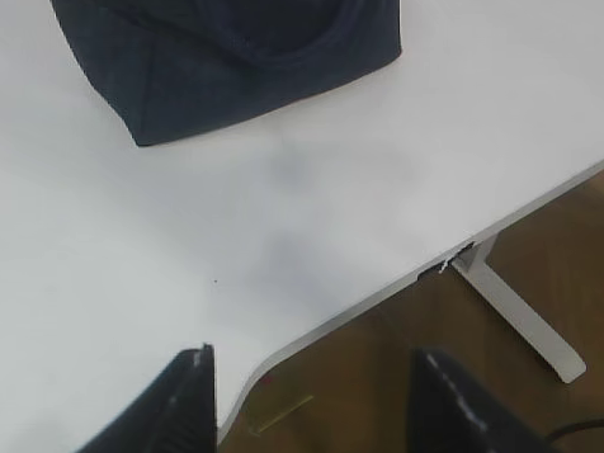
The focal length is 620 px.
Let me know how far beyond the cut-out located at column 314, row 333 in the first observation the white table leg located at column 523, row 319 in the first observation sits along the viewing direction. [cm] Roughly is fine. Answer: about 105 cm
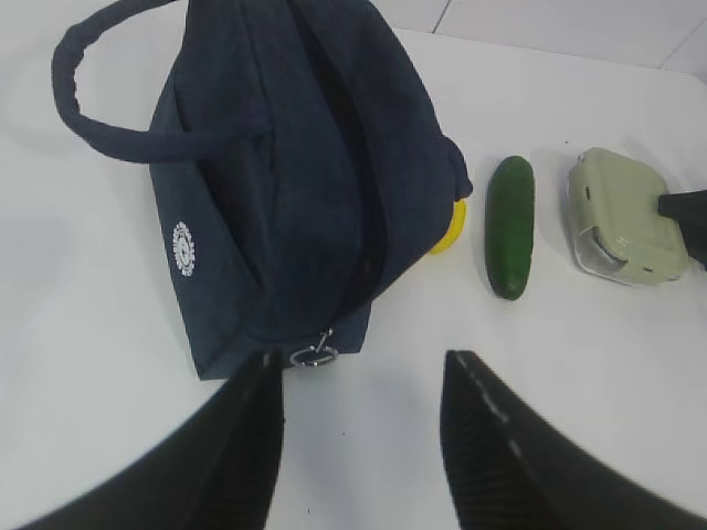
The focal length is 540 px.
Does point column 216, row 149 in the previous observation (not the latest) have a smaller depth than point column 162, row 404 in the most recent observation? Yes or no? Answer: no
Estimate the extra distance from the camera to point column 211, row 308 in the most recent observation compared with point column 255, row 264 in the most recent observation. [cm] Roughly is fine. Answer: about 4 cm
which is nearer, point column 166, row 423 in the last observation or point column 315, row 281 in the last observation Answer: point column 315, row 281 in the last observation
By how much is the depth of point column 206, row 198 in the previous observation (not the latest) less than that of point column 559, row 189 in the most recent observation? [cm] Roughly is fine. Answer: 17 cm
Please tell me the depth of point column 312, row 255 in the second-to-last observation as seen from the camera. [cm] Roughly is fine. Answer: about 35 cm
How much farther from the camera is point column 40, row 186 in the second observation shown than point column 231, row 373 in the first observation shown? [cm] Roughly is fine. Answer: 5 cm
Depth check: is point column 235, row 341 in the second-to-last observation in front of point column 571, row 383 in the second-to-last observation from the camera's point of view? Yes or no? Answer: yes
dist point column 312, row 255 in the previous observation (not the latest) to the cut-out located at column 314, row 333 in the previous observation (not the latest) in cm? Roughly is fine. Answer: about 5 cm
